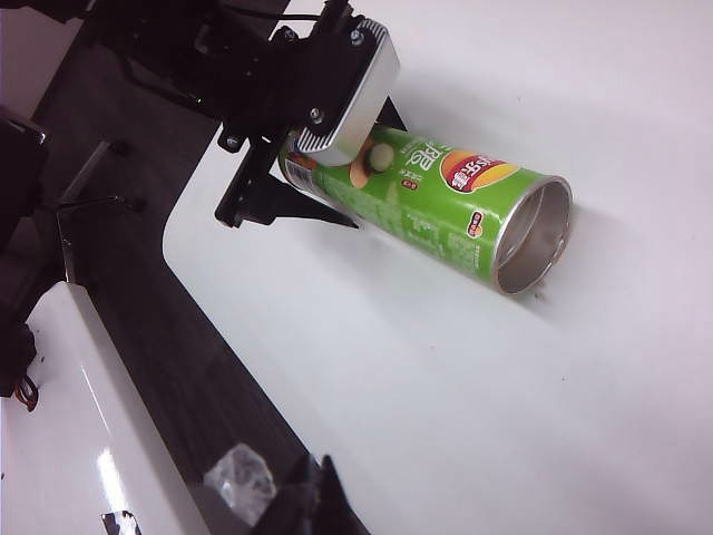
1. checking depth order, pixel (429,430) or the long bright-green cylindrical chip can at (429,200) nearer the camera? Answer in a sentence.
Pixel (429,430) and the long bright-green cylindrical chip can at (429,200) differ in depth, and the closer of them is the long bright-green cylindrical chip can at (429,200).
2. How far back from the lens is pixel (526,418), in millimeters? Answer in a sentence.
The range from the camera to pixel (526,418) is 288 mm.
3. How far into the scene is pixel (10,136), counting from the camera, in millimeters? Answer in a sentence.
The camera sees pixel (10,136) at a depth of 2318 mm.
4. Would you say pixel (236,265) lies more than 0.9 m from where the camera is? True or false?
false
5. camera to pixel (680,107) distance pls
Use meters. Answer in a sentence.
The camera sees pixel (680,107) at a depth of 0.287 m.
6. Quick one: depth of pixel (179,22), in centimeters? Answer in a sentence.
Measured from the camera, pixel (179,22) is 27.3 cm away.
